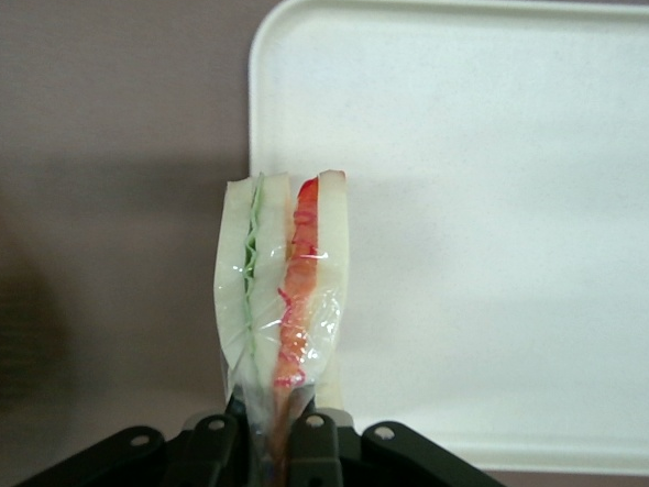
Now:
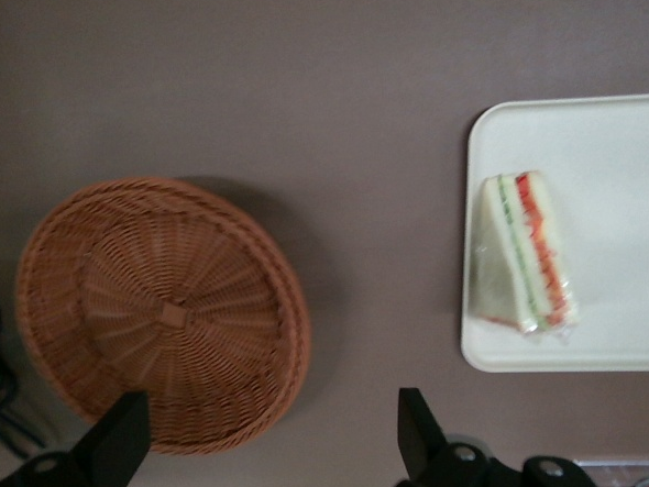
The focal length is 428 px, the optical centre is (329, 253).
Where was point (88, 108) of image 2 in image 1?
out of view
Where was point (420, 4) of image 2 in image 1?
out of view
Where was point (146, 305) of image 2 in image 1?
out of view
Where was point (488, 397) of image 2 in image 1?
out of view
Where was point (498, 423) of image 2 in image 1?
out of view
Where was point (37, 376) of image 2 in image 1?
out of view
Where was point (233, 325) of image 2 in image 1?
out of view
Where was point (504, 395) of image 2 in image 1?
out of view
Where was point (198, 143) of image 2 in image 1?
out of view
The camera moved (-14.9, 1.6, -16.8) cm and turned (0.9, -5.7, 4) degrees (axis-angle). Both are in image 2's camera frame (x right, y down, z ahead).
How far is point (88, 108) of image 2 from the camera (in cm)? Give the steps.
Same point in image 1: out of view, so can't triangulate
Depth by eye ≈ 41.2 cm
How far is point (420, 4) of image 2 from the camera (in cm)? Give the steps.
Same point in image 1: out of view, so can't triangulate
Depth by eye ≈ 36.3 cm
